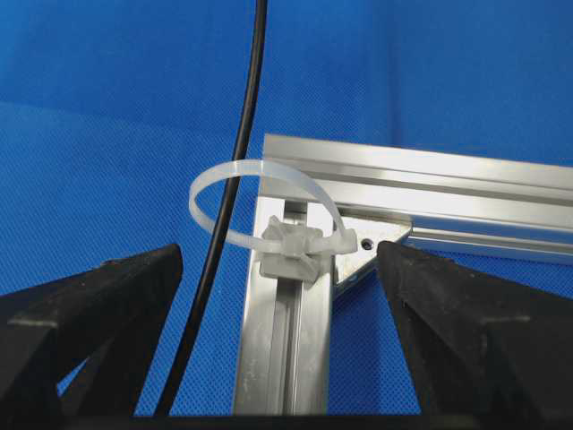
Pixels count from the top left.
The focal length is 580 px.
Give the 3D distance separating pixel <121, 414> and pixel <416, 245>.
145 millimetres.
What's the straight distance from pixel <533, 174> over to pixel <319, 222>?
86 millimetres.
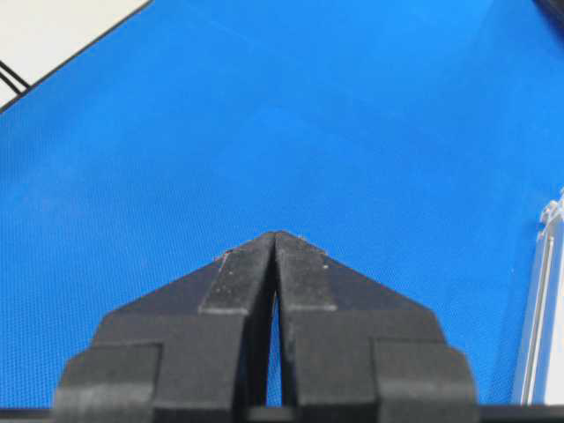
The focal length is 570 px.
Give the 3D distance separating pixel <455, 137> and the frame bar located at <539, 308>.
127 millimetres.
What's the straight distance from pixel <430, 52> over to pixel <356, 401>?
385 millimetres.
